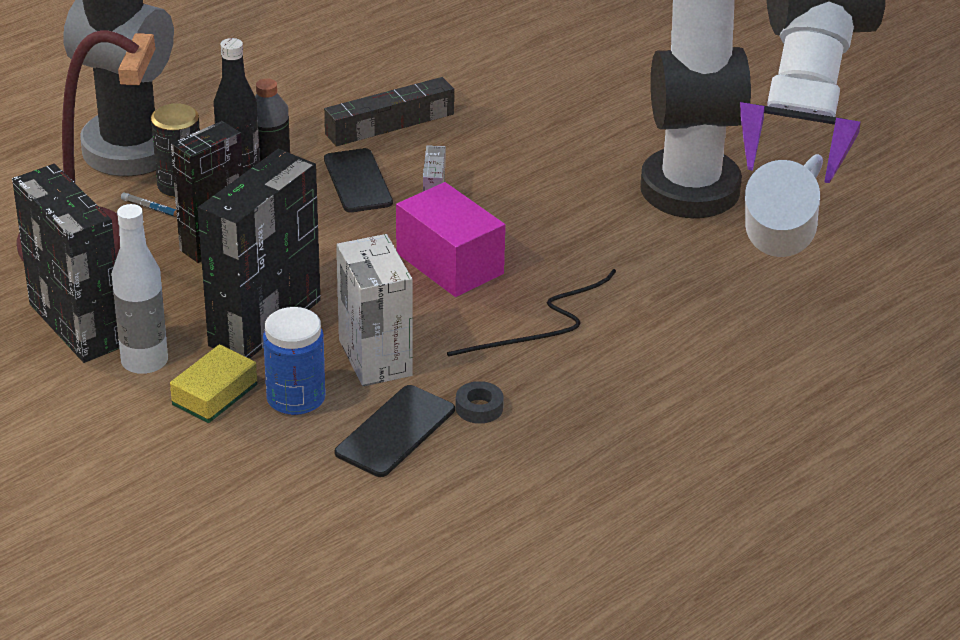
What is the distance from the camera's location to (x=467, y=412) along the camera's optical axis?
103.49 inches

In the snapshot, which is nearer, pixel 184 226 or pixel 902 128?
pixel 184 226

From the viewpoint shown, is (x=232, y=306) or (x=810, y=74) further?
(x=232, y=306)

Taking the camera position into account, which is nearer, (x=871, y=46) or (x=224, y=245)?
(x=224, y=245)

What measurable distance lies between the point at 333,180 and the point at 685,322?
574 mm

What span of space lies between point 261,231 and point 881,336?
0.82 metres

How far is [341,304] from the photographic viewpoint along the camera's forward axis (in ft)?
8.87

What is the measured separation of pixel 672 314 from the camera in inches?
110.93

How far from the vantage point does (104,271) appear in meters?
2.65

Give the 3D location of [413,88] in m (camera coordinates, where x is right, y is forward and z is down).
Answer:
(-0.099, 3.165, -0.346)

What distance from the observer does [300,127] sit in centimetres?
316.1

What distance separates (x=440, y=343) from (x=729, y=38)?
58.4cm

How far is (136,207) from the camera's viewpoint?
2.59 metres

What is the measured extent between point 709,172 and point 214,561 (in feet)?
3.17

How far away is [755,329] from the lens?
279.6cm

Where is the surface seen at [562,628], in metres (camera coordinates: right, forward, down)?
(0.092, 2.361, 0.344)

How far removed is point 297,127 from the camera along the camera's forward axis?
316.1cm

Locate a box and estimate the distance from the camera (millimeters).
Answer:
(202,176), 2813 millimeters
